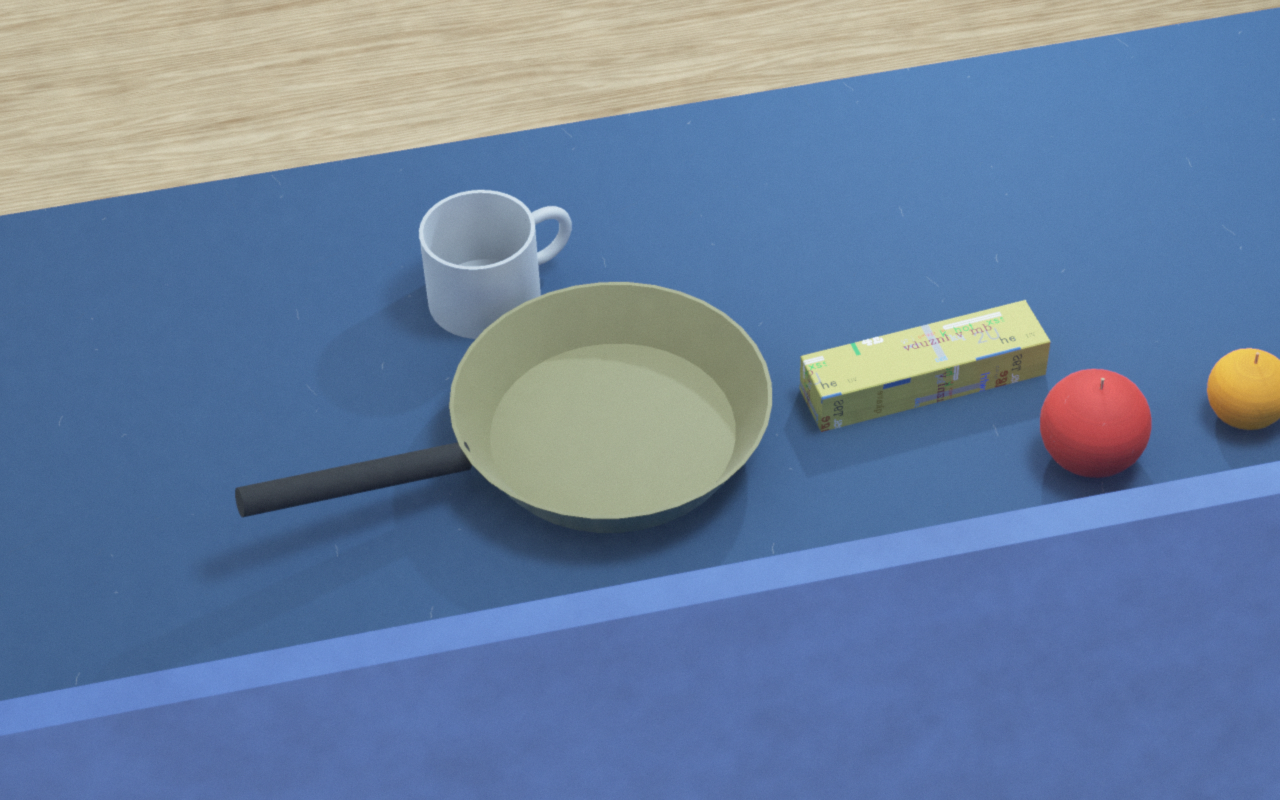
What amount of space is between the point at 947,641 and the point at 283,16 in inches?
88.31

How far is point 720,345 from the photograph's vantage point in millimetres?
1817

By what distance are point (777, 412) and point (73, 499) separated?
0.532 meters

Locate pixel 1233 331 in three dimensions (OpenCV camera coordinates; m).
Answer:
(0.463, -0.053, 1.849)

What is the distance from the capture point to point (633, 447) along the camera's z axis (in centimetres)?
177.9

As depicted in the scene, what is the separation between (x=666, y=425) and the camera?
5.885 ft

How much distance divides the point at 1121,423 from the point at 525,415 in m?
0.445

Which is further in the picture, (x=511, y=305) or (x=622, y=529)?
(x=511, y=305)

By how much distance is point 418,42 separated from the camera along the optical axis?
10.525ft

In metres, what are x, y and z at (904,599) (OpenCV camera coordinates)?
(0.131, 0.099, 1.174)

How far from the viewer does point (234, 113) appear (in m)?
3.118

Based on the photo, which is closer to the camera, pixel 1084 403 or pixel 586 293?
pixel 1084 403

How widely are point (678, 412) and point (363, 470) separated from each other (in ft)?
0.831

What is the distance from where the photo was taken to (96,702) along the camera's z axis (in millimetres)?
1111

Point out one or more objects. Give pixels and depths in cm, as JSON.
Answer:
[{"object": "pan", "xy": [584, 412], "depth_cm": 180.5}]

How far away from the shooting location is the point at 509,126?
121.43 inches

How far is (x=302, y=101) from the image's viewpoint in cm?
313.1
